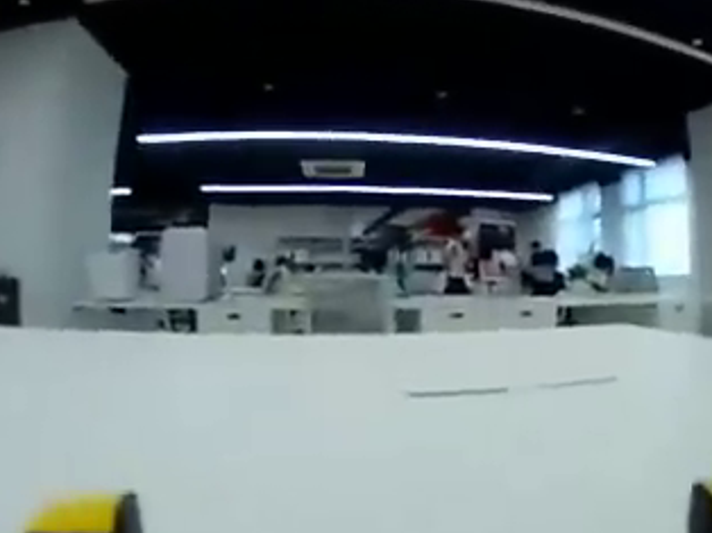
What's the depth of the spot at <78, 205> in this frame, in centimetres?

Maybe 291.7cm.

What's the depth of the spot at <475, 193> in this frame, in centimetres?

Somewhere near 547.6cm.

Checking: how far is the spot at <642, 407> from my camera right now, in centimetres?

43.8cm from the camera.

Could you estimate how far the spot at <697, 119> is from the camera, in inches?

Maybe 153.7in.

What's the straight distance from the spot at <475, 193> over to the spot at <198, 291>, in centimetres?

Looks like 386.0cm.

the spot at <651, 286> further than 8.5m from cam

No

